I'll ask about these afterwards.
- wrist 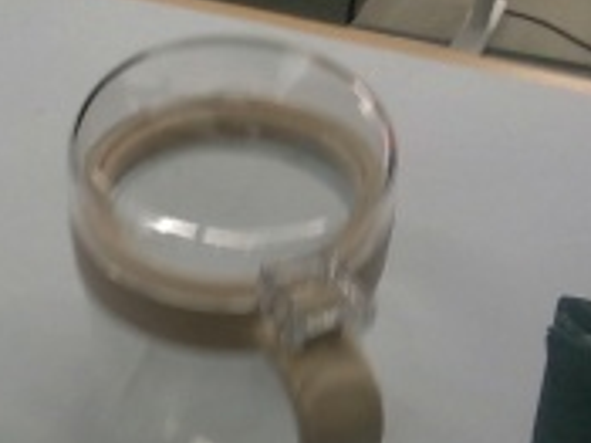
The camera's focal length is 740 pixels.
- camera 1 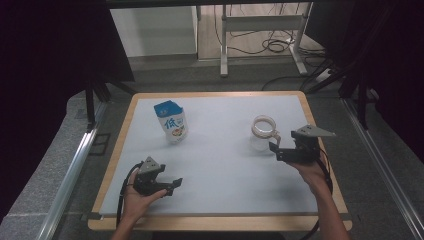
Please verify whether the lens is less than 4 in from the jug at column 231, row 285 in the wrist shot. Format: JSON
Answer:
{"value": false}
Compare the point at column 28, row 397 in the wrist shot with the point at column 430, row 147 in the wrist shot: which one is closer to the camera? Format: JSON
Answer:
{"value": "point at column 28, row 397 in the wrist shot"}
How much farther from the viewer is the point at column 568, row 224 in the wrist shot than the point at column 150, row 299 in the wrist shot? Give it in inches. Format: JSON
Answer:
{"value_in": 6.4}
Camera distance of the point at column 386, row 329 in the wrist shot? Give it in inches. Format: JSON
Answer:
{"value_in": 10.9}
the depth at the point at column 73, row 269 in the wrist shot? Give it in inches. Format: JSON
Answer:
{"value_in": 11.2}
